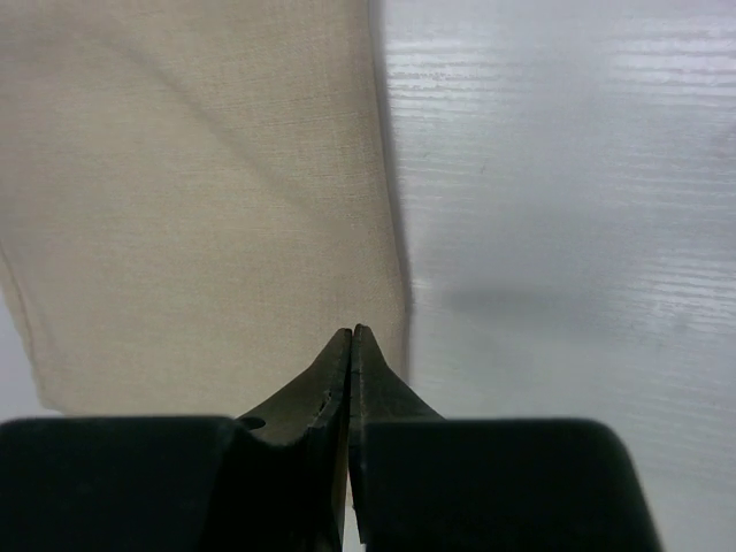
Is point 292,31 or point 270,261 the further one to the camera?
point 270,261

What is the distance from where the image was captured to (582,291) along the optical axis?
0.501 ft

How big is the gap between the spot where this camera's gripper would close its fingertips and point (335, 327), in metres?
0.044

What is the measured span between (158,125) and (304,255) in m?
0.082

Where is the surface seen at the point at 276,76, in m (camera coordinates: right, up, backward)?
(-0.033, 0.072, -0.161)

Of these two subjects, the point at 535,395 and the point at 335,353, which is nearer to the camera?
the point at 335,353

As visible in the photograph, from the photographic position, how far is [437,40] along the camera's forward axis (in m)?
0.141

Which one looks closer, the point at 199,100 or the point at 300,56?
the point at 300,56

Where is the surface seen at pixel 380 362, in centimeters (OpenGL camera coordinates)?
(0.2, -2.0, -10.9)

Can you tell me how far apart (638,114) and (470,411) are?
0.121m

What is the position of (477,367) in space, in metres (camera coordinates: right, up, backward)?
(0.042, -0.034, -0.177)

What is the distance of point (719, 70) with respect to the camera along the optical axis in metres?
0.120

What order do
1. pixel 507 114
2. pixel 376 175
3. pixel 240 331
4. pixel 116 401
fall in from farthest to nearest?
1. pixel 116 401
2. pixel 240 331
3. pixel 376 175
4. pixel 507 114

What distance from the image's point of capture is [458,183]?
0.155m

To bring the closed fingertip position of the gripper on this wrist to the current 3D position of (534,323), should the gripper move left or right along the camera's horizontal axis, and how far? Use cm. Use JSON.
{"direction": "right", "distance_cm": 6.4}

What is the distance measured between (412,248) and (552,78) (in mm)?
71

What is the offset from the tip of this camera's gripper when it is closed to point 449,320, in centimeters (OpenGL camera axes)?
(3.5, 0.4, -2.5)

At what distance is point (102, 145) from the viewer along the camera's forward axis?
0.202 meters

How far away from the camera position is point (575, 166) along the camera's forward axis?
0.140 m

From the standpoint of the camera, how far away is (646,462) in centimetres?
16.7

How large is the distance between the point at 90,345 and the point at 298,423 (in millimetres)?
240

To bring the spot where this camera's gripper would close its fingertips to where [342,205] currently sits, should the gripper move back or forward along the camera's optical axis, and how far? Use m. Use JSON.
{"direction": "forward", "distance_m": 0.022}

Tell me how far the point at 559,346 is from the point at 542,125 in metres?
0.077

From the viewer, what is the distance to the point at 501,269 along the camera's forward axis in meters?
0.160

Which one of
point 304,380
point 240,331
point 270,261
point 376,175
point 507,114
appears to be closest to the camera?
point 304,380

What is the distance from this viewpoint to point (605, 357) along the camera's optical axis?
158 mm
